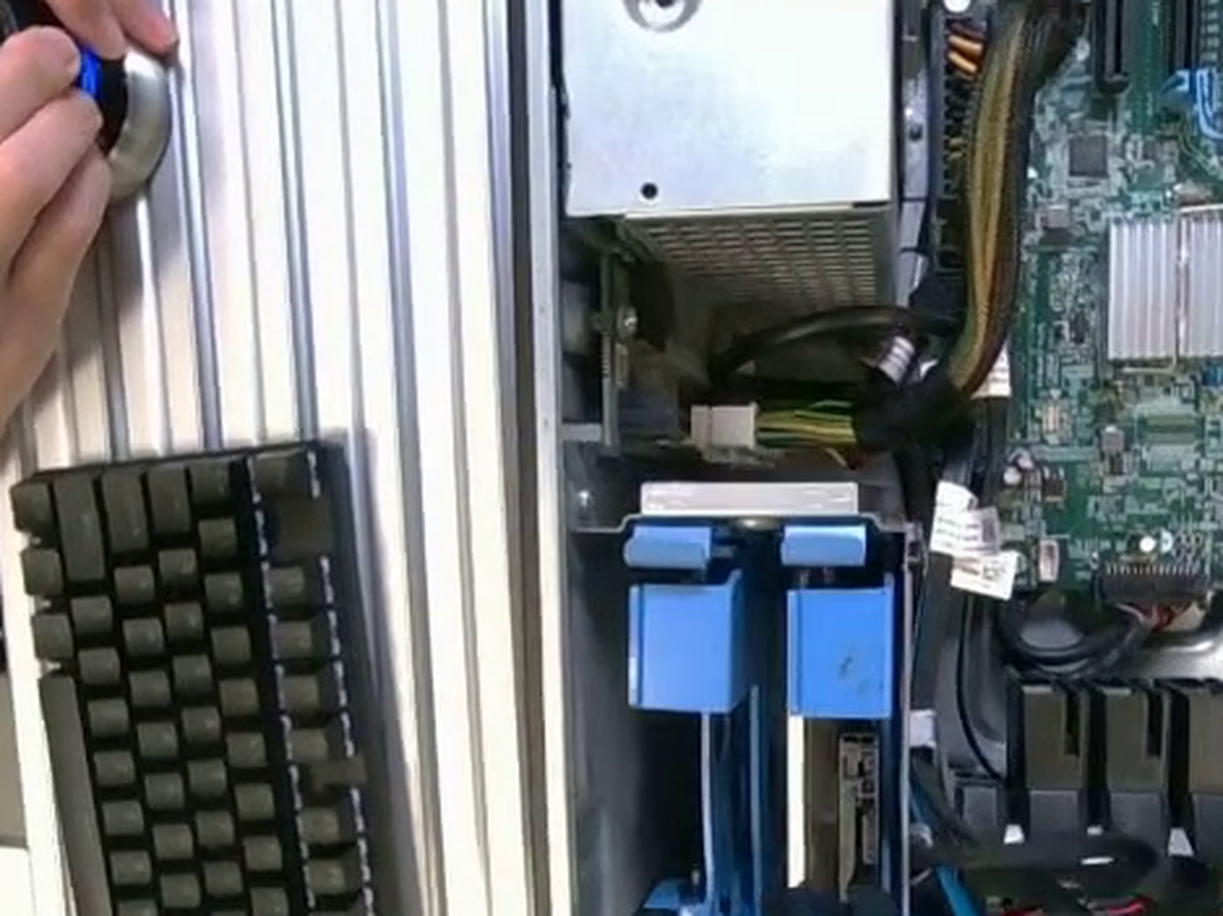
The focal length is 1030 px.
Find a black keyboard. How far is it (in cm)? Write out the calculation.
Location: (199, 632)
Edges: (63, 838), (378, 793)
Size in pixels = sqrt((378 - 63)**2 + (838 - 793)**2) = 318 px
True size ~ 12.3 cm
Distance from the camera = focal length * true size / size in pixels = 1030 * 12.3 / 318 = 39.8 cm
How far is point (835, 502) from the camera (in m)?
0.21
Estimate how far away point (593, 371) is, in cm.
22.1
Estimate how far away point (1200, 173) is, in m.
0.32
